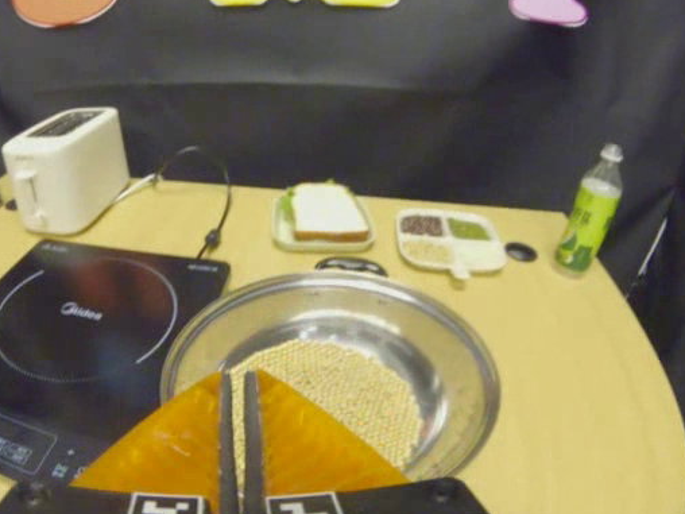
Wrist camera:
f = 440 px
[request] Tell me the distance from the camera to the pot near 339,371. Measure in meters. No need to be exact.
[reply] 0.42
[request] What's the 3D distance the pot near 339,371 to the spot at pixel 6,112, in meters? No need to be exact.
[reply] 0.90
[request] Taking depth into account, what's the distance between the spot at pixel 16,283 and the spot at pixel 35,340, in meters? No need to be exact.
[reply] 0.11
